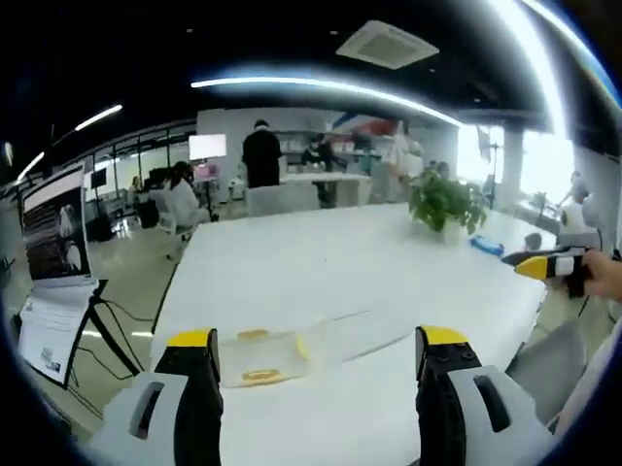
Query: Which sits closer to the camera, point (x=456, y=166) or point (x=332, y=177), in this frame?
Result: point (x=332, y=177)
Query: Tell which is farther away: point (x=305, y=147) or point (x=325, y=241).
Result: point (x=305, y=147)
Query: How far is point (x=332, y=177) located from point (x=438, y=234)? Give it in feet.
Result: approx. 7.8 ft
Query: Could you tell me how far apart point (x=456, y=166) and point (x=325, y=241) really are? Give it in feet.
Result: approx. 16.9 ft
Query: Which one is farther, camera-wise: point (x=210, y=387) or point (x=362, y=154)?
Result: point (x=362, y=154)
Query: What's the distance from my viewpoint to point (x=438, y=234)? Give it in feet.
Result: approx. 2.8 ft
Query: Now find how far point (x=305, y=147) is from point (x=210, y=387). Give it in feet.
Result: approx. 14.5 ft
